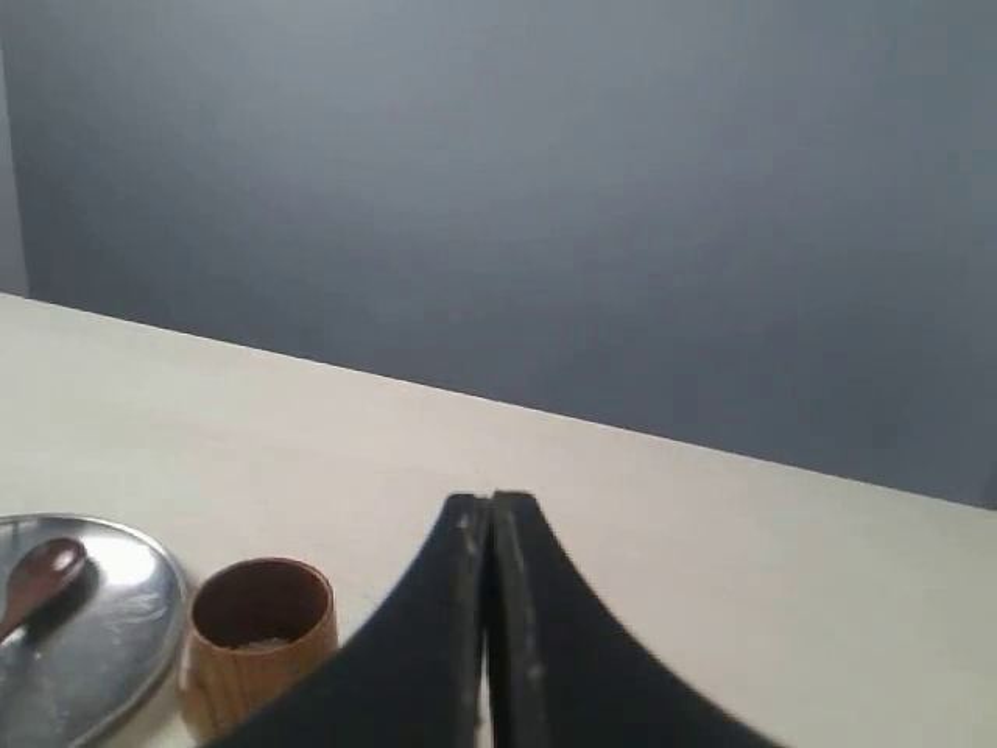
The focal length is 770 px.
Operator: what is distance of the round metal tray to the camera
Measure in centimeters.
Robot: 41.7
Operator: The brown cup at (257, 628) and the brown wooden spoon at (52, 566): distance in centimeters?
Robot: 14.1
